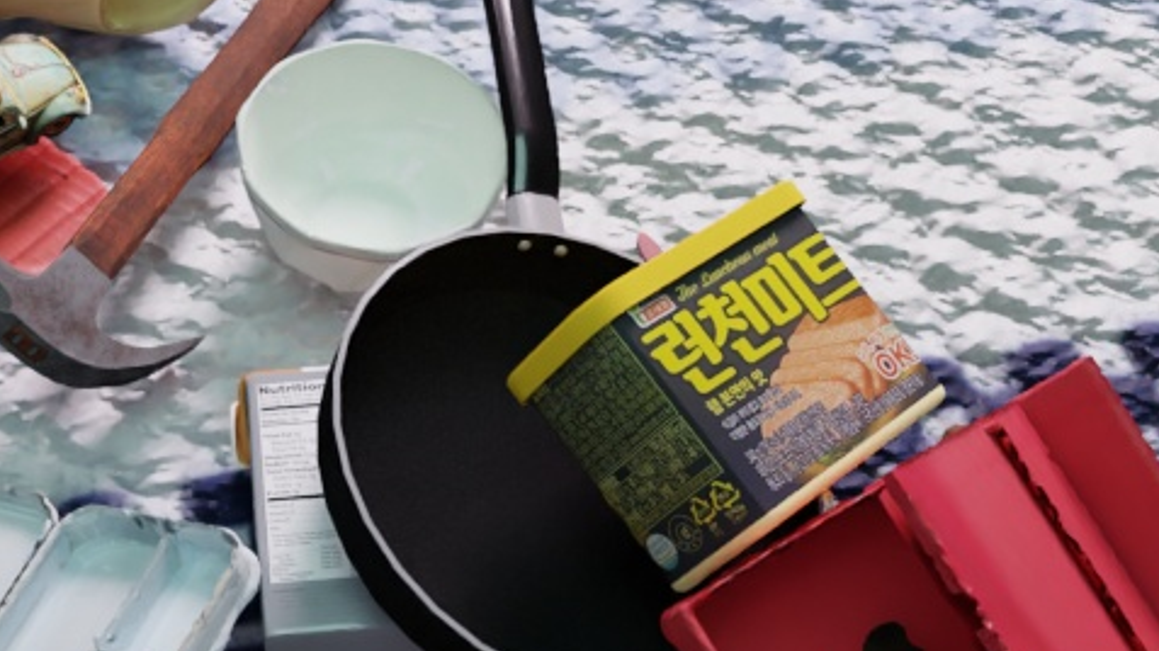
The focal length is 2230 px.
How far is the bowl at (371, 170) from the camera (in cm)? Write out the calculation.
Edge pixels: (240, 170), (506, 170)
Physical size ≈ 11.5 cm
Size in the image = 506 − 240 = 266 px
Distance from the camera = focal length × physical size ÷ size in the image = 2230 × 11.5 ÷ 266 = 96.4 cm
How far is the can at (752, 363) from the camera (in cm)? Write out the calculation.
Edge pixels: (592, 481), (859, 280)
Physical size ≈ 12.4 cm
Size in the image = √((859 − 592)² + (481 − 280)²) = 334 px
Distance from the camera = focal length × physical size ÷ size in the image = 2230 × 12.4 ÷ 334 = 82.8 cm
